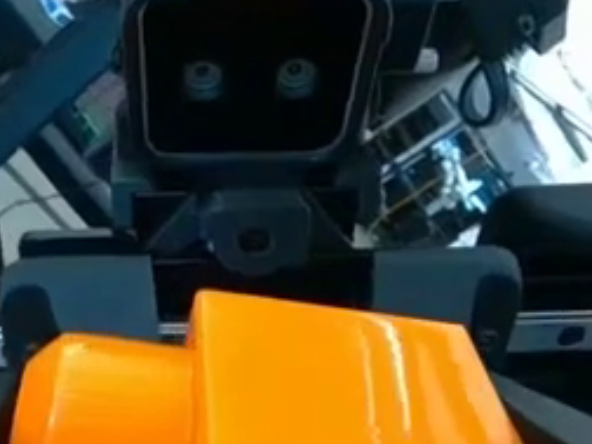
(1) Ranking pixel (x=22, y=379) and pixel (x=285, y=175) by distance from the camera, which comes out farther?
Solution: pixel (x=285, y=175)
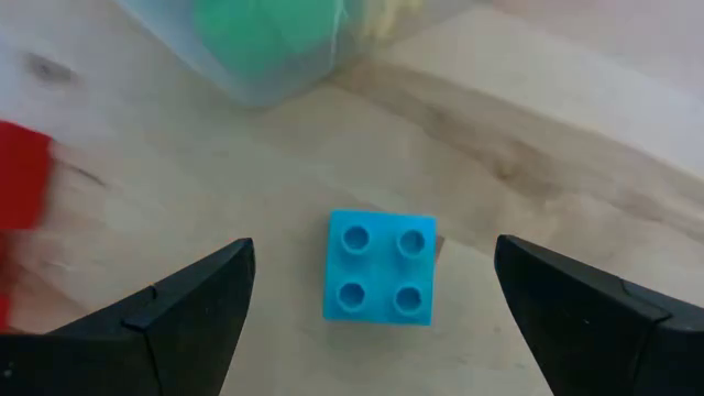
(2) Ranking pixel (x=568, y=367) and pixel (x=375, y=230) by distance from the camera, which comes out farther?
Solution: pixel (x=375, y=230)
